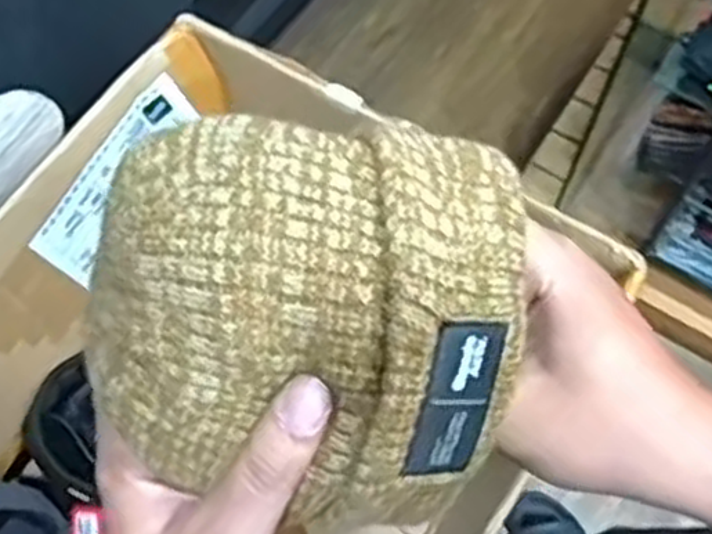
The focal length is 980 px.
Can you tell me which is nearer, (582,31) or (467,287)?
(467,287)

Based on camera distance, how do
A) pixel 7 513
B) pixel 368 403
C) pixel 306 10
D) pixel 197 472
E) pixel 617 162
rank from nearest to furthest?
pixel 368 403
pixel 197 472
pixel 7 513
pixel 617 162
pixel 306 10

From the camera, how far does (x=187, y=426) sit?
0.339m

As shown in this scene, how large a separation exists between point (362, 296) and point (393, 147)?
0.191 ft

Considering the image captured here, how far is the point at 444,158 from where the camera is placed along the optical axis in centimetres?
35.0

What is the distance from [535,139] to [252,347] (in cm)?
162.4

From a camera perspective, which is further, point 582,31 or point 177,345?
point 582,31

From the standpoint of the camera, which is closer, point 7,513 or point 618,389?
point 618,389

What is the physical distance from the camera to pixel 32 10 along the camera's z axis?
36.00 inches

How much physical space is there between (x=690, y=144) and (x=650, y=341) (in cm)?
100.3

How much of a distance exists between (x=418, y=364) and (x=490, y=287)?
0.038 meters

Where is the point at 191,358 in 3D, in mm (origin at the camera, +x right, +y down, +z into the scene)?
(-55, 31, 322)

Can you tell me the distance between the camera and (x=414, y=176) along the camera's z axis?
0.332m

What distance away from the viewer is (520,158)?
1.885m

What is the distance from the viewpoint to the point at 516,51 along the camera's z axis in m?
1.861

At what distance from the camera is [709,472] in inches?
14.50

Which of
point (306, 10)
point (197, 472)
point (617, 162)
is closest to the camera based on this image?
point (197, 472)

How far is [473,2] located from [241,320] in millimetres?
1719

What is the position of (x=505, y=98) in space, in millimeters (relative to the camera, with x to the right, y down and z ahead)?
(284, -320, 1874)

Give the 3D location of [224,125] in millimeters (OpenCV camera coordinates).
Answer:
(-47, -51, 349)

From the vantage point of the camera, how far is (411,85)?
1.922 metres

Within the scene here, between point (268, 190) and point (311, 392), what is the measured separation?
69 mm

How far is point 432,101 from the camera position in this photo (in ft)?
6.227
